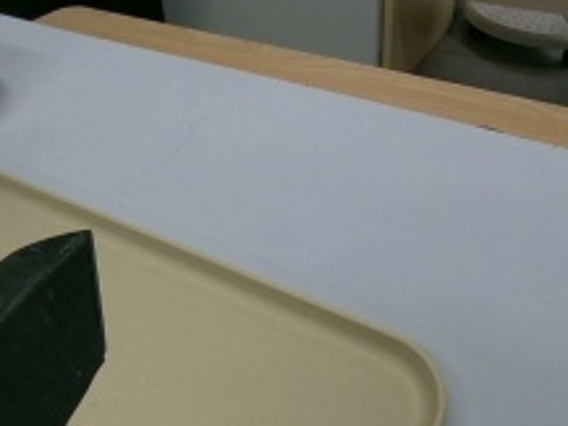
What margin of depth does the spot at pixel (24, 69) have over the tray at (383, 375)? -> 27.6 cm
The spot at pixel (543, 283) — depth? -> 29.2 cm
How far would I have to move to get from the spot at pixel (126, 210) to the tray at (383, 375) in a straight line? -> 19.3 cm
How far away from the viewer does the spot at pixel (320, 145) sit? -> 40.3 cm
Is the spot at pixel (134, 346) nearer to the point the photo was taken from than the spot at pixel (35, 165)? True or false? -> true
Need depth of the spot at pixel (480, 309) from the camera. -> 28.1 cm
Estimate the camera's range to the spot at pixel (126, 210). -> 36.1 cm
